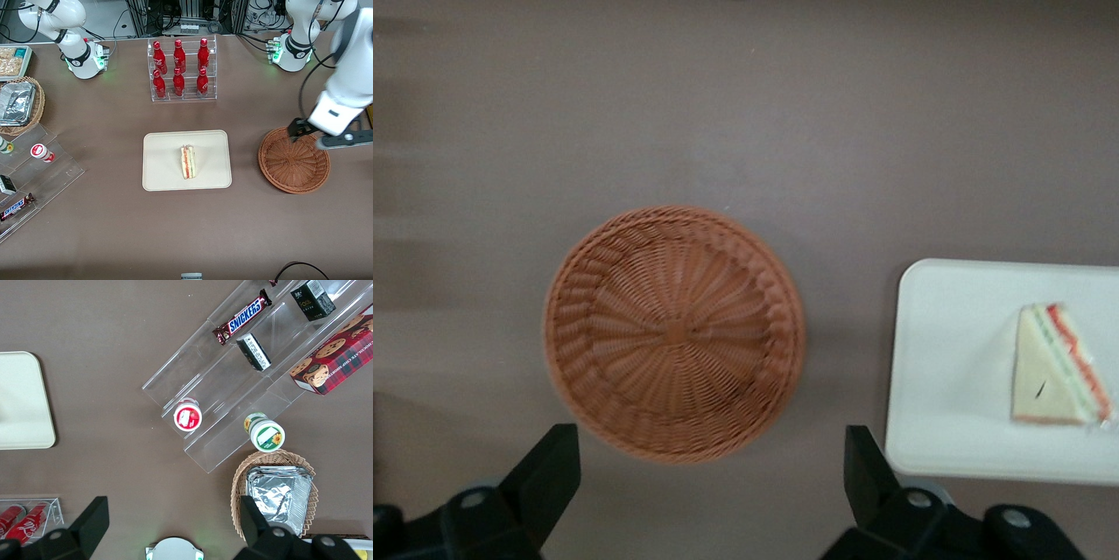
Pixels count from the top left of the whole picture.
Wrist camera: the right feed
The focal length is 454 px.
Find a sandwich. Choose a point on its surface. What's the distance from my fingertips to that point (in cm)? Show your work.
Where the fingertips would meet: pixel (715, 431), depth ≈ 16.3 cm
Sandwich: pixel (1061, 368), depth ≈ 48.9 cm
Forward = object depth - fingertip depth = 48.9 - 16.3 = 32.6 cm
Right of the fingertips ≈ 35.2 cm
Down from the fingertips ≈ 3.7 cm
Straight-line distance = sqrt(forward^2 + right^2 + down^2) = sqrt(32.6^2 + 35.2^2 + 3.7^2) = 48.1 cm
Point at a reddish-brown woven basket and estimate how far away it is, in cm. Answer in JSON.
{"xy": [673, 333], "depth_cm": 54.2}
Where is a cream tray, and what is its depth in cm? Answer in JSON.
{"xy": [950, 374], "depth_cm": 55.1}
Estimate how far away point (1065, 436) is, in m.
0.556
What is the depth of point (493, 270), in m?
0.554
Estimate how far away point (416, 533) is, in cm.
10.0
